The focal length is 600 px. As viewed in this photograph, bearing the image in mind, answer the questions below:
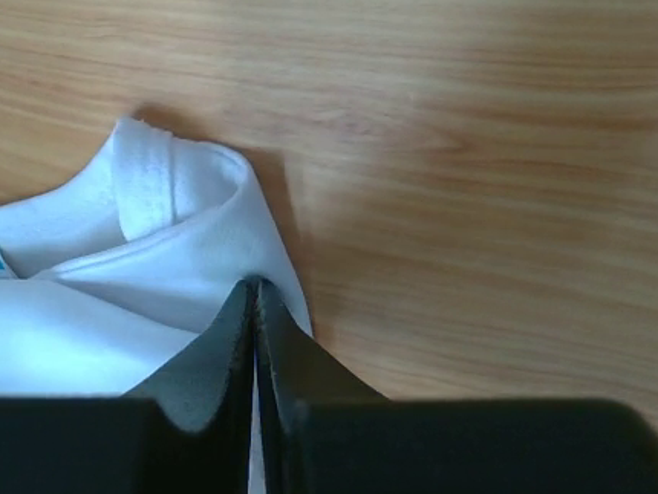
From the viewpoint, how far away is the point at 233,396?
3.25 inches

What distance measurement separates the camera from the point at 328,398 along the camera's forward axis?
0.266 ft

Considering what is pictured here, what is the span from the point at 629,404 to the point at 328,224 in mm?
72

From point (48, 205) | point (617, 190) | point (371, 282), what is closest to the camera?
point (617, 190)

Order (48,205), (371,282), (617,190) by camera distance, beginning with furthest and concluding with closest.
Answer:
(48,205), (371,282), (617,190)

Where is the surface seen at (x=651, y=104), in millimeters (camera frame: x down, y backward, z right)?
(-23, -101, 52)

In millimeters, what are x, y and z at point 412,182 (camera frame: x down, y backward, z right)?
(-13, -123, 17)

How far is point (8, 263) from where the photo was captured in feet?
0.613

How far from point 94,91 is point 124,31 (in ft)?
0.066

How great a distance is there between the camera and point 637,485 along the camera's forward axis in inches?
1.29

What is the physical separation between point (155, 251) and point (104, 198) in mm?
23

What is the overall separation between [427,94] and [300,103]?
1.06 inches

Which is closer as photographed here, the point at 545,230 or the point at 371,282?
the point at 545,230

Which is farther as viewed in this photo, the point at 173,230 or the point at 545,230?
the point at 173,230

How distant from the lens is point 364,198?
0.129 meters

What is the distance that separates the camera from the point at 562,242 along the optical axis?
0.118 metres

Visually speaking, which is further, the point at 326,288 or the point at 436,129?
the point at 326,288

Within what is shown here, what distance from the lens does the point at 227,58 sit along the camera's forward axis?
0.413 ft

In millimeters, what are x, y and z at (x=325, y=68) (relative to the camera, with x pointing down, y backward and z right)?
(-36, -119, -1)

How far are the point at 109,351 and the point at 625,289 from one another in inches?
5.09

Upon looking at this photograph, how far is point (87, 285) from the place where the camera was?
0.168 m

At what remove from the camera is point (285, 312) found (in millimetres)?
123
